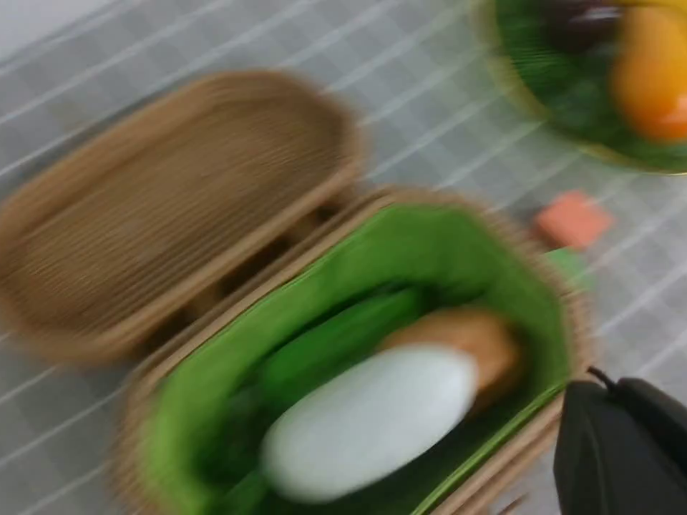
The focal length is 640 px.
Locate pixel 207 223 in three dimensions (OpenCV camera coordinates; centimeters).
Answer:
(-9.3, -2.3, 44.6)

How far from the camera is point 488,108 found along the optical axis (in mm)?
533

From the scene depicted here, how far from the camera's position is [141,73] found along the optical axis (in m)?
0.52

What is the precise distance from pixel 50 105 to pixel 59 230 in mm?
123

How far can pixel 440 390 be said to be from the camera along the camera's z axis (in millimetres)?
330

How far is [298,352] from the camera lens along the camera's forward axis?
0.39 meters

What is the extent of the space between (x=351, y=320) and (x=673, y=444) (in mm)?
304

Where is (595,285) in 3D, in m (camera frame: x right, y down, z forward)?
(0.189, 0.021, 0.483)

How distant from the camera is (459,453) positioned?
348 millimetres

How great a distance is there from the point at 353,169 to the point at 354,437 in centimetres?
17.2

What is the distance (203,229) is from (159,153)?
0.225ft

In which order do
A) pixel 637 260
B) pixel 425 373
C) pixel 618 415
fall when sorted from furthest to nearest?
pixel 637 260 → pixel 425 373 → pixel 618 415

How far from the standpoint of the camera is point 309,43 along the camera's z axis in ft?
1.78

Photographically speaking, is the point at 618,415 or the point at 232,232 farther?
the point at 232,232

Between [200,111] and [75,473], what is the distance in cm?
25.7

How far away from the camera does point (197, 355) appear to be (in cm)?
33.7

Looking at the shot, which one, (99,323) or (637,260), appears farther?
(637,260)

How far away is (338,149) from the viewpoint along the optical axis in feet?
1.43

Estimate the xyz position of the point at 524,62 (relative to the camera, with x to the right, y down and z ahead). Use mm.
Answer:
(146, -158, 523)

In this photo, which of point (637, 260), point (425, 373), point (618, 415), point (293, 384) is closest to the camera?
point (618, 415)

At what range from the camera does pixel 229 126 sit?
47.0 cm

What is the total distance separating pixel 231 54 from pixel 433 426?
1.152 feet

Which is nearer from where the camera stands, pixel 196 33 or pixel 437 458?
pixel 437 458
